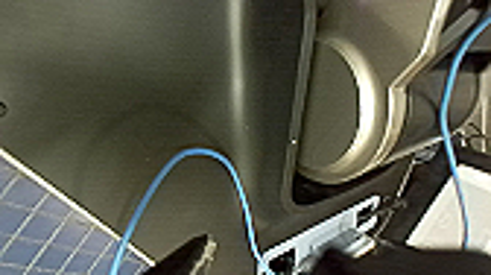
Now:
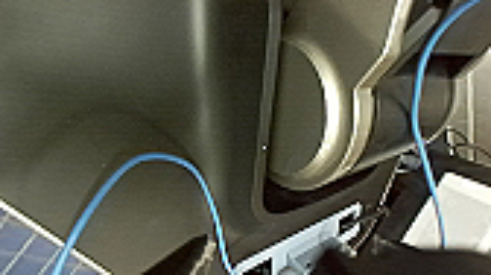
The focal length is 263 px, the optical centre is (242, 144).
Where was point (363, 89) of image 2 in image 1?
[398, 88]
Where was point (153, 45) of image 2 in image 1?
[193, 45]
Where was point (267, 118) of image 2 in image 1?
[299, 114]
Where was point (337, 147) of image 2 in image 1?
[371, 142]
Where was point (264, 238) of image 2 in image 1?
[288, 229]
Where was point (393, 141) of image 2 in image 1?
[420, 136]
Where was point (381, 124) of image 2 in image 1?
[412, 120]
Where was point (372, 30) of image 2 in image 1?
[410, 30]
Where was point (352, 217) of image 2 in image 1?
[370, 209]
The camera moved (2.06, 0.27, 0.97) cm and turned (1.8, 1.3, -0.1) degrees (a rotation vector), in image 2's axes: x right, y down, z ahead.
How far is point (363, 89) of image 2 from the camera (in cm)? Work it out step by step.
In image 1: (398, 88)
Lens distortion: small
Corrected for the turn = (398, 88) rotated by (-1.8, -1.3, 0.1) degrees = (389, 98)
Shift in x = 389 - 363 = 26 px
Pixels from centre = 389 - 242 = 147 px
Depth = (focal length * move right - pixels from centre * move ahead) / shift = (263 * 2.06 - 147 * 0.97) / 26 = (541.78 - 142.59) / 26 = 399.19 / 26 = 15.4 cm
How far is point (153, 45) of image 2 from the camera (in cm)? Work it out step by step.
In image 1: (193, 45)
Lens distortion: small
Corrected for the turn = (193, 45) rotated by (-1.8, -1.3, 0.1) degrees = (188, 54)
Shift in x = 188 - 153 = 35 px
Pixels from centre = 188 - 242 = -54 px
Depth = (focal length * move right - pixels from centre * move ahead) / shift = (263 * 2.06 - (-54) * 0.97) / 35 = (541.78 - (-52.38)) / 35 = 594.16 / 35 = 17.0 cm
